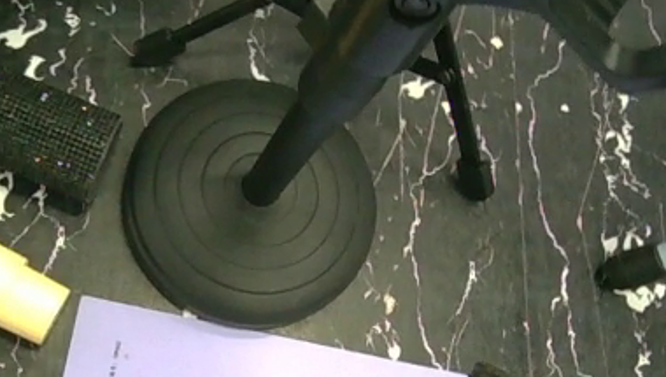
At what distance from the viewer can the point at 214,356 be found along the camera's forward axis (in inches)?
12.40

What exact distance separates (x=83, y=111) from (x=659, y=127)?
302 mm

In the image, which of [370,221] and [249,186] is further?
[370,221]

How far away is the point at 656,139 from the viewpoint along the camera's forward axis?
1.397 ft

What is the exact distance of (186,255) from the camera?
308 millimetres

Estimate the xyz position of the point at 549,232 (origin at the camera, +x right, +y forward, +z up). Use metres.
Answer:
(0.105, 0.387, -0.023)

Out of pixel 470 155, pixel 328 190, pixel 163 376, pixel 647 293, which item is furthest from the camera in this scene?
pixel 647 293

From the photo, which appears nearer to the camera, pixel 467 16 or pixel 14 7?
pixel 14 7

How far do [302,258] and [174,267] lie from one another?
0.054 metres

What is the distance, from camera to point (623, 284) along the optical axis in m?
0.380

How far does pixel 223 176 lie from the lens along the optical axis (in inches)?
12.55

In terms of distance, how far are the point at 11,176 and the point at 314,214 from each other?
131 mm

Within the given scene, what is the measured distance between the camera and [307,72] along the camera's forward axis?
0.729 ft

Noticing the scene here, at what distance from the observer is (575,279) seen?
38.3 cm

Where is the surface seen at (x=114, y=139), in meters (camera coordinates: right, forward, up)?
(-0.088, 0.300, 0.020)

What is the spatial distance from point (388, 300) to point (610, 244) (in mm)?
124

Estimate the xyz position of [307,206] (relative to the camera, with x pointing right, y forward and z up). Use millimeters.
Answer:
(-12, 328, -8)

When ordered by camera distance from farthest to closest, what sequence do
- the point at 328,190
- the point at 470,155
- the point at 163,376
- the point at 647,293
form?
the point at 647,293
the point at 470,155
the point at 328,190
the point at 163,376

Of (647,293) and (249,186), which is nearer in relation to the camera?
(249,186)

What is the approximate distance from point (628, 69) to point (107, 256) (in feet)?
0.725

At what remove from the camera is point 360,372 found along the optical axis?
0.333 meters

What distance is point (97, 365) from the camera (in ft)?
0.977

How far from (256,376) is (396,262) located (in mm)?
86
